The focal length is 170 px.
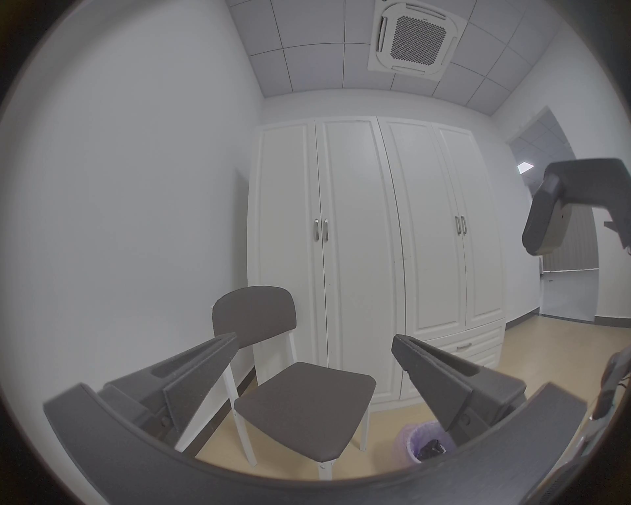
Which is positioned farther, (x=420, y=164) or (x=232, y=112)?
(x=232, y=112)

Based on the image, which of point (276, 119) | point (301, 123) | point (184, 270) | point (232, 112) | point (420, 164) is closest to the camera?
point (184, 270)

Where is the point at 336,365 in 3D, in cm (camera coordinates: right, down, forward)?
(10.7, 57.3, 76.6)

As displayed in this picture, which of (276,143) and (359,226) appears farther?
(276,143)

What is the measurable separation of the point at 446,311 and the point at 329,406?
0.762 metres

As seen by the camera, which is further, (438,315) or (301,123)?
(301,123)

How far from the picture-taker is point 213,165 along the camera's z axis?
86.4cm

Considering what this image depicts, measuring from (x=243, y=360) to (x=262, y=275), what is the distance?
2.217 feet

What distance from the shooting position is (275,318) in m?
0.648

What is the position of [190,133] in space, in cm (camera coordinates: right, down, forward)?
(-64.5, -61.6, 64.1)

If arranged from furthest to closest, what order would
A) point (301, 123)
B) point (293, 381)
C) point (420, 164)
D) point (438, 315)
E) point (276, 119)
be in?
1. point (276, 119)
2. point (301, 123)
3. point (420, 164)
4. point (438, 315)
5. point (293, 381)

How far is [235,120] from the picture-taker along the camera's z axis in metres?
1.065

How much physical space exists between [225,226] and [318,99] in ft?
5.845

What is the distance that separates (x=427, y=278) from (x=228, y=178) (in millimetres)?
1362

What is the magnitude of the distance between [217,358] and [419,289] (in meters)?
0.917

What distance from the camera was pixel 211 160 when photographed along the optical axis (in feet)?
2.769

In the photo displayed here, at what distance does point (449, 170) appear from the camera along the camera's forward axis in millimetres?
809

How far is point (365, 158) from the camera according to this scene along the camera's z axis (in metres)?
0.853

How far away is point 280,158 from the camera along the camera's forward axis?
0.892 m

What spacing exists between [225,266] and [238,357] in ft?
1.948

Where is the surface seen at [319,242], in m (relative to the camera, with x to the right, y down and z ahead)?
(0.021, -0.053, 0.830)

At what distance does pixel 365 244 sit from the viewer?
81.2 cm

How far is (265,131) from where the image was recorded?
0.923 m
